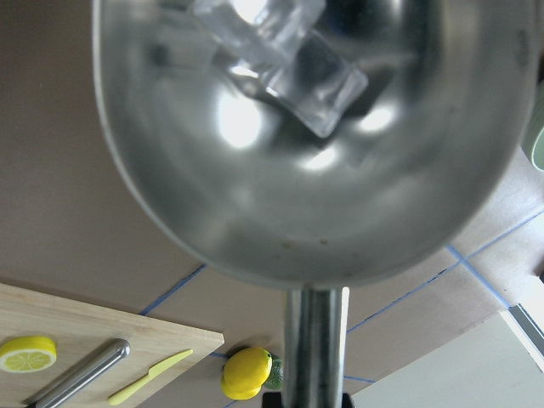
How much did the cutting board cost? Can't tell from the photo
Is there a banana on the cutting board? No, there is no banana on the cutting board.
Please report the distance between the lens and the scoop at [306, 186]. (in inches) Leave out the unit. 6.9
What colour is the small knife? Yellow
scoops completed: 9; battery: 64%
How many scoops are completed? 9 scoops
